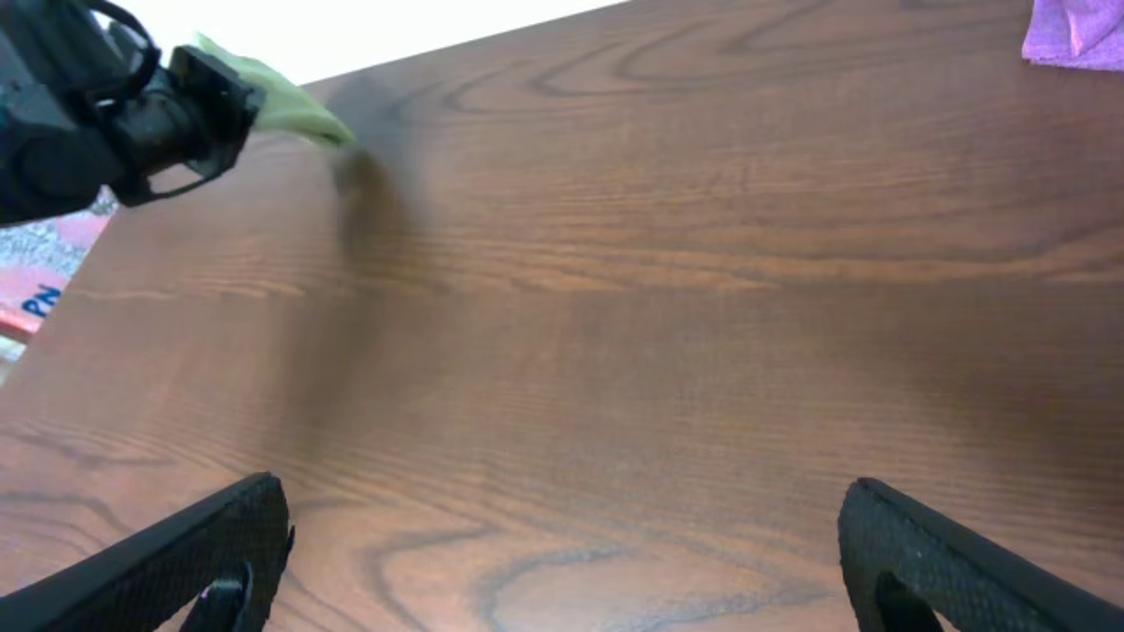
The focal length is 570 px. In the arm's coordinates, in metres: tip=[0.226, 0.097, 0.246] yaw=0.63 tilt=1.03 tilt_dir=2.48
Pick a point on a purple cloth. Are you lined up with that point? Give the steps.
Purple cloth: pixel (1075, 35)
Going straight down, the gripper lands at: (762, 612)
Offset right in the image ≈ 0.238 m
Offset up in the image ≈ 0.304 m
Image right, in the arm's axes = (cos(yaw), sin(yaw)) = (cos(0.63), sin(0.63)) = (0.808, 0.589)
Image up, in the arm's axes = (-sin(yaw), cos(yaw)) = (-0.589, 0.808)
Move = offset right × image right + offset up × image up = 0.238 × (0.808, 0.589) + 0.304 × (-0.589, 0.808) = (0.013, 0.386) m
Goal = tip + move = (0.226, 0.097) + (0.013, 0.386) = (0.239, 0.483) m
Length of the move = √(0.013² + 0.386²) = 0.386 m
Lined up (within 0.02 m)? 0.386 ≥ 0.02, so no
